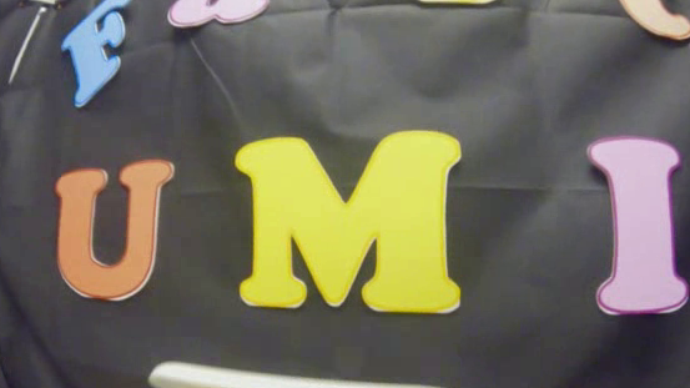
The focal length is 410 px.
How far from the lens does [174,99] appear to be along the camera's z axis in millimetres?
710

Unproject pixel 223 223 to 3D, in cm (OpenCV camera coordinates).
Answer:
(-19.9, 5.1, 63.7)

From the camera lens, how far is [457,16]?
2.055 feet

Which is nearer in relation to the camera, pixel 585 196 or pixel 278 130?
pixel 585 196

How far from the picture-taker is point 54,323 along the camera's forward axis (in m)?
0.66

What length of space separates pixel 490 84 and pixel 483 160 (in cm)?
15.2

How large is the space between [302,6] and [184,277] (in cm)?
61.5

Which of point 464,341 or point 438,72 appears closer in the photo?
point 464,341

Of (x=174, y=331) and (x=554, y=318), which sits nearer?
(x=554, y=318)

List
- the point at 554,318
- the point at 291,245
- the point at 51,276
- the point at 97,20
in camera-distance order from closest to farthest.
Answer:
the point at 554,318, the point at 291,245, the point at 51,276, the point at 97,20

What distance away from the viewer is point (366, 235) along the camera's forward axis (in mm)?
587

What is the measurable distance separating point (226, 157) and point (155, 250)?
22.6 centimetres

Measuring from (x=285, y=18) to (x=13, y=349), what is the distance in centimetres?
106.5

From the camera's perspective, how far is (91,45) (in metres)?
0.80

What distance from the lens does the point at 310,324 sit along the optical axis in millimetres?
578

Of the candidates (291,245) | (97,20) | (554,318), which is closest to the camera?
(554,318)

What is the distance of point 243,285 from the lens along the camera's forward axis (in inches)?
24.01

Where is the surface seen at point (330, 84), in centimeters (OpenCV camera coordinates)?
(-2.2, -21.2, 64.9)

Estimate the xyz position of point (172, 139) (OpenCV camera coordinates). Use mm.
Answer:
(-314, -130, 693)

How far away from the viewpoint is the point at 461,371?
0.52m

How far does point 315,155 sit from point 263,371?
40.3 cm

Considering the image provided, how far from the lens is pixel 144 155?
700 mm

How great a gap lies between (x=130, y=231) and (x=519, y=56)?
0.77 m
